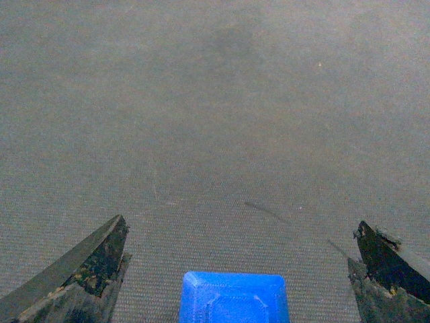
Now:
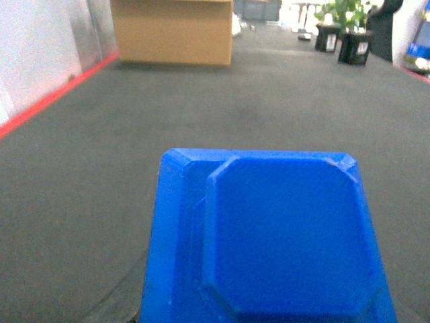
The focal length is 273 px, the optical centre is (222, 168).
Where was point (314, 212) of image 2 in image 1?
moved
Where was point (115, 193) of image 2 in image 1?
out of view
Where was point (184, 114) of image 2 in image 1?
[121, 42]
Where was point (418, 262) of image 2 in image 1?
out of view
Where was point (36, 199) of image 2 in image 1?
out of view
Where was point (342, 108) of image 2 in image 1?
[404, 32]
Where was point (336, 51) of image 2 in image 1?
out of view
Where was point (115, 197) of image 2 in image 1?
out of view
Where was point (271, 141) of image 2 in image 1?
[264, 105]
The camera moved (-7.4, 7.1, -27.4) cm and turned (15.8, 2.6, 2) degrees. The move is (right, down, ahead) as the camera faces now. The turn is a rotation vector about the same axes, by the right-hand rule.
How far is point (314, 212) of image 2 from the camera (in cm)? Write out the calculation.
Same point in image 1: it moved, so can't triangulate
Depth ≈ 6.3 cm
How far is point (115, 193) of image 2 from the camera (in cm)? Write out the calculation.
Same point in image 1: out of view, so can't triangulate
Depth ≈ 42.9 cm
